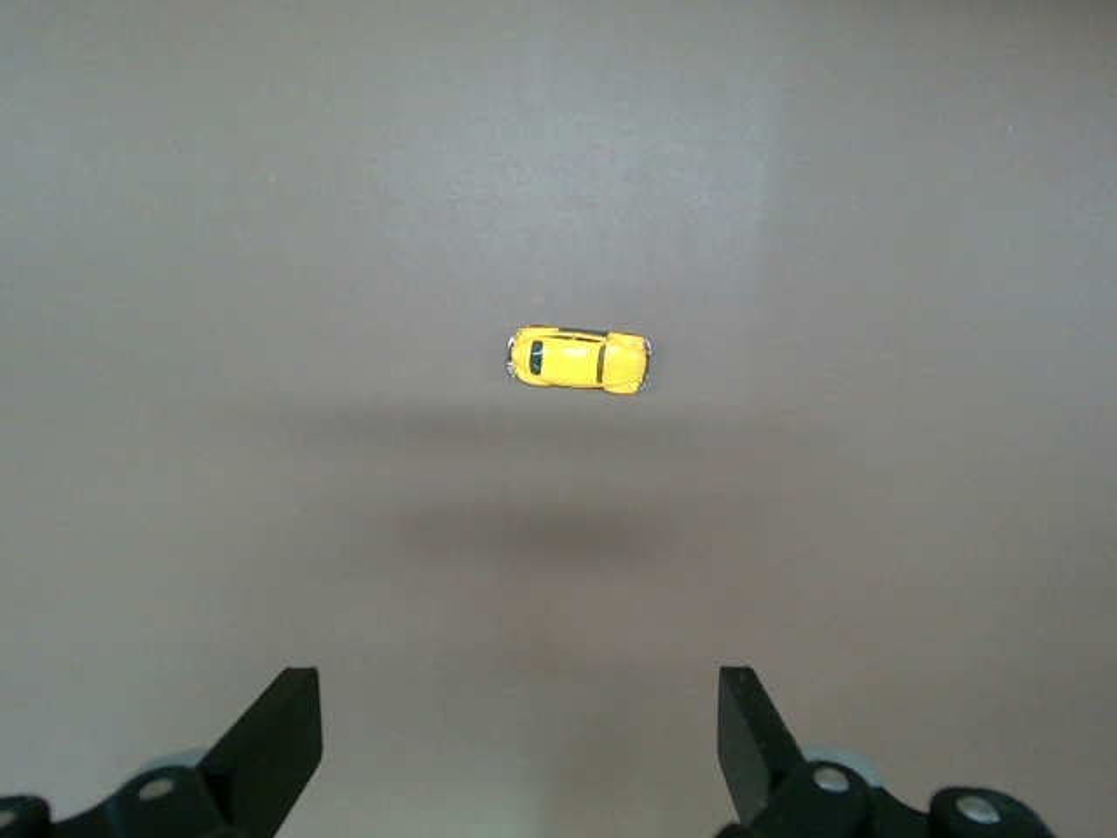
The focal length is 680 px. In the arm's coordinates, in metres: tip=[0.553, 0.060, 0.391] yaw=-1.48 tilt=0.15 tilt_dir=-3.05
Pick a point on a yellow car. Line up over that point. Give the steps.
Yellow car: at (548, 357)
Going straight down, the gripper lands at: (550, 387)
Error right in the picture: about 0.001 m
Error up in the picture: about 0.029 m
Picture right, in the arm's axes = (cos(yaw), sin(yaw)) = (cos(-1.48), sin(-1.48)) = (0.091, -0.996)
Picture up, in the arm's axes = (-sin(yaw), cos(yaw)) = (0.996, 0.091)
Move = error right * picture right + error up * picture up = 0.001 * (0.091, -0.996) + 0.029 * (0.996, 0.091) = (0.029, 0.002) m
Target = tip + move = (0.553, 0.060) + (0.029, 0.002) = (0.582, 0.062) m
Distance to move = sqrt(0.029^2 + 0.002^2) = 0.029 m
Lined up already (within 0.02 m)? 0.029 >= 0.02, so no
